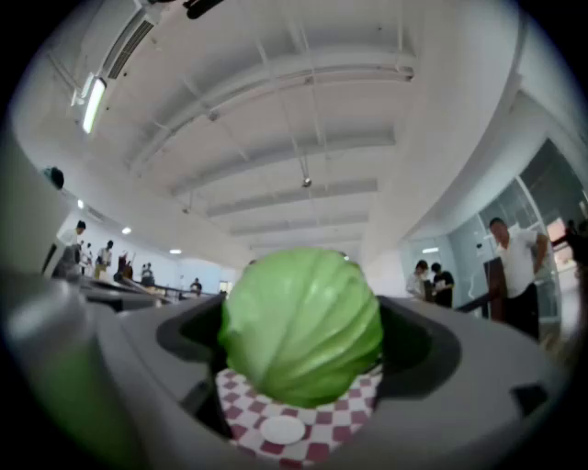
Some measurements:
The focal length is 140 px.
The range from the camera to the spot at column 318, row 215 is 434 cm.
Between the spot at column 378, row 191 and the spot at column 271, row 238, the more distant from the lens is the spot at column 271, row 238.
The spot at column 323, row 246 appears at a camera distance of 594 cm.
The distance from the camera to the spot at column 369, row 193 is 334 cm.
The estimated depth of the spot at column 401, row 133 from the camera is 163 cm.
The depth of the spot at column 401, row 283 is 266 cm.
